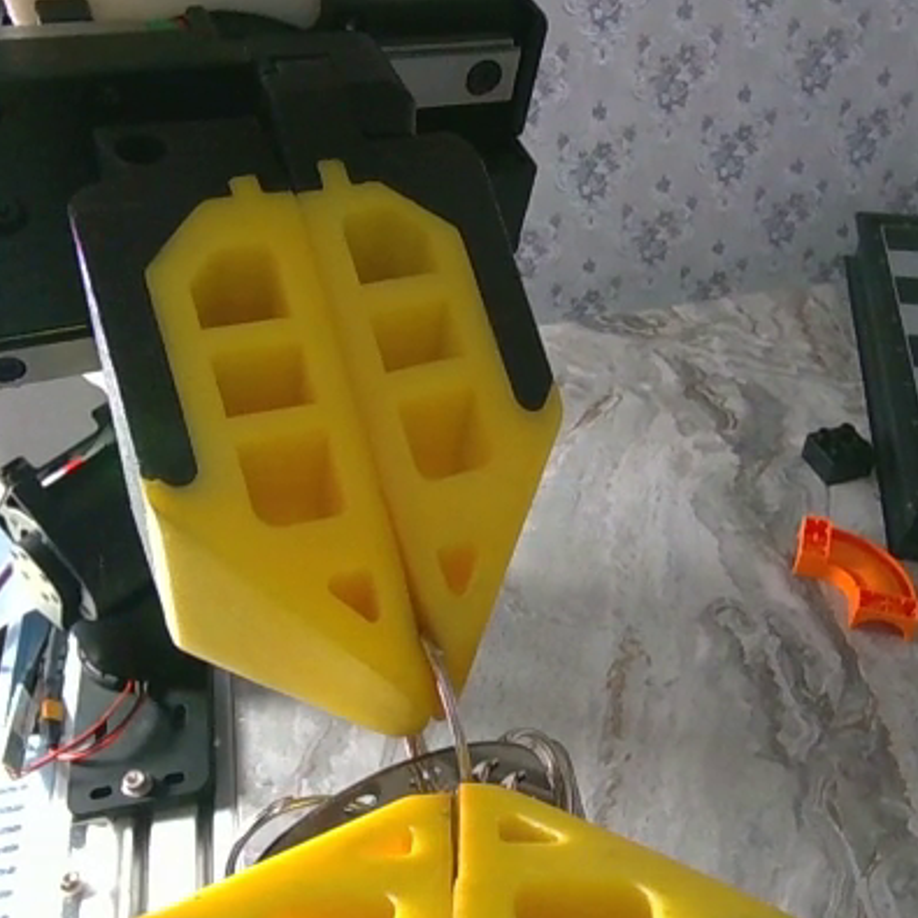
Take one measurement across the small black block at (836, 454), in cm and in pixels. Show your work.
Physical size ~ 4.0 cm
Edge pixels: (806, 461), (870, 447)
Size in the image = sqrt((870 - 806)**2 + (461 - 447)**2) = 66 px
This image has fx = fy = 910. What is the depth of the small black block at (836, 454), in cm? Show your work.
Distance = focal length * physical size / size in the image = 910 * 4.0 / 66 = 55.2 cm
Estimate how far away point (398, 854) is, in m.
0.078
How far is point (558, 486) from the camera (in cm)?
58.9
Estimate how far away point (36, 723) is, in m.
0.472
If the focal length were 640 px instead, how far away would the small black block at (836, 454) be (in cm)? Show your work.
Distance = focal length * physical size / size in the image = 640 * 4.0 / 66 = 38.8 cm
